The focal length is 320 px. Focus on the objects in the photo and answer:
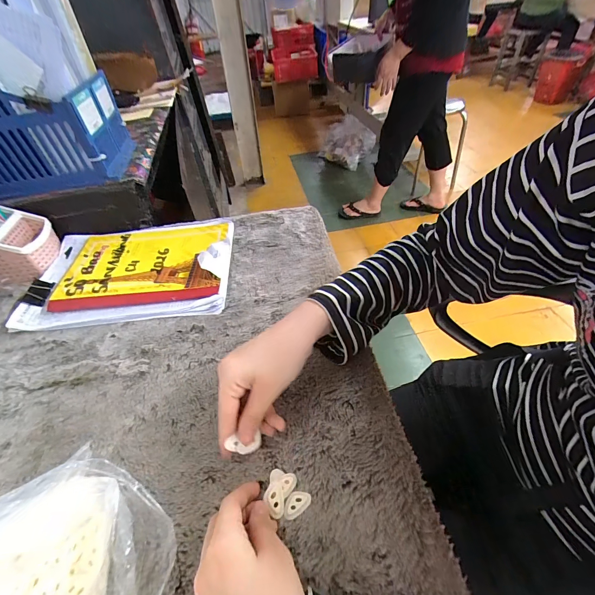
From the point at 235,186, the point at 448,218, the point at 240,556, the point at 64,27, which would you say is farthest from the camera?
the point at 235,186

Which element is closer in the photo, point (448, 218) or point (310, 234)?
point (448, 218)

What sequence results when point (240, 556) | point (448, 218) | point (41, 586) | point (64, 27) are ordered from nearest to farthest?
point (240, 556)
point (41, 586)
point (448, 218)
point (64, 27)

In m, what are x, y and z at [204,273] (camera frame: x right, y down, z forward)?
(-0.136, -0.034, 0.466)

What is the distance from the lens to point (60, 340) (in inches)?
16.67

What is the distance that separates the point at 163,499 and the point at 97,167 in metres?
0.510

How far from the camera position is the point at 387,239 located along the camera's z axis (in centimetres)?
173.9

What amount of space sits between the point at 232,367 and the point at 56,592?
190 mm

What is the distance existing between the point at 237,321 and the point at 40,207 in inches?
15.91

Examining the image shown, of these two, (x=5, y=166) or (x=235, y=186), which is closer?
(x=5, y=166)

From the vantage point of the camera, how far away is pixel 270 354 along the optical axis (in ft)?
0.954

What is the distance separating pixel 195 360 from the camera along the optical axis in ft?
1.268

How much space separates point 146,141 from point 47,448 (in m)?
0.591

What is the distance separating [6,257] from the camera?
0.486m

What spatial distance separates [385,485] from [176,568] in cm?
18.0

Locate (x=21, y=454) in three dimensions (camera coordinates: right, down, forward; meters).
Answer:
(-0.278, 0.158, 0.322)

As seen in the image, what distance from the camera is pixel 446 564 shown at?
0.796 feet

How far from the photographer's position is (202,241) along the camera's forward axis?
0.528m

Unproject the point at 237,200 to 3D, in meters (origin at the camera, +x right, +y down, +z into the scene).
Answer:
(-0.390, -0.629, 2.081)

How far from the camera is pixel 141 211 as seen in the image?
0.563 m

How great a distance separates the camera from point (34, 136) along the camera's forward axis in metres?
0.482

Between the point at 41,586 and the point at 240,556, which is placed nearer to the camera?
the point at 240,556

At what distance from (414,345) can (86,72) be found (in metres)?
1.163
